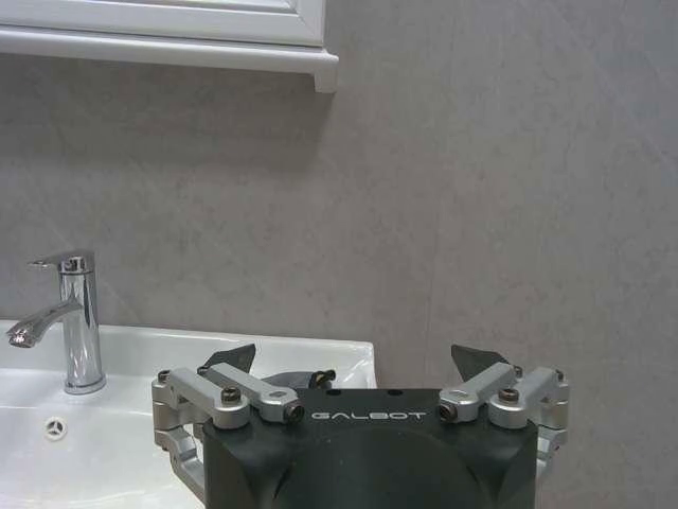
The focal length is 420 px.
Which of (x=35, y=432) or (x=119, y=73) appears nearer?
(x=35, y=432)

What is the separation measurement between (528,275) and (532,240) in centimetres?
5.4

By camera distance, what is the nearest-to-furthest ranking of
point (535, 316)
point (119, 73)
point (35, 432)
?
point (35, 432) < point (119, 73) < point (535, 316)

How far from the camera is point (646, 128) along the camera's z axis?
23.67 inches

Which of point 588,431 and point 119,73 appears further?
point 588,431

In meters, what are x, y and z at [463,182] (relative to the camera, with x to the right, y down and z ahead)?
(0.191, -0.110, 0.609)

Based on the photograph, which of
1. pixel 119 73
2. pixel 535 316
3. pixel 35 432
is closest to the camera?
pixel 35 432

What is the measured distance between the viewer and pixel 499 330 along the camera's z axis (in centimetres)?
63.9

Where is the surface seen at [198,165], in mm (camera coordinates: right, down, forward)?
(-197, -133, 599)

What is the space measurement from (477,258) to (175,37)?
50.0 centimetres

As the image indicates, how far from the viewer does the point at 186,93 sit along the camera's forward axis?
58.5cm

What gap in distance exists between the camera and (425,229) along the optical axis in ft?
2.026

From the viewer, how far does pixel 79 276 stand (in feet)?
1.726

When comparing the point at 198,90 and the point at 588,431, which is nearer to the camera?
the point at 198,90

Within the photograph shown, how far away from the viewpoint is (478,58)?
58.7cm

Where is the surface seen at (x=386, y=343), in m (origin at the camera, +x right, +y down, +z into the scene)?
(0.080, 0.133, 0.640)

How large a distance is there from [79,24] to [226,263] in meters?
0.340

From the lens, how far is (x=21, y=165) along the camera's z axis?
1.951 ft

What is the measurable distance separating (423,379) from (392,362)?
2.23 inches

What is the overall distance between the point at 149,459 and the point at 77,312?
20.9 centimetres

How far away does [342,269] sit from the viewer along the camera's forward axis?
2.044 ft

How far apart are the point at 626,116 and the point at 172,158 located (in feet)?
2.185

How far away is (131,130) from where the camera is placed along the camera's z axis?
1.938 ft
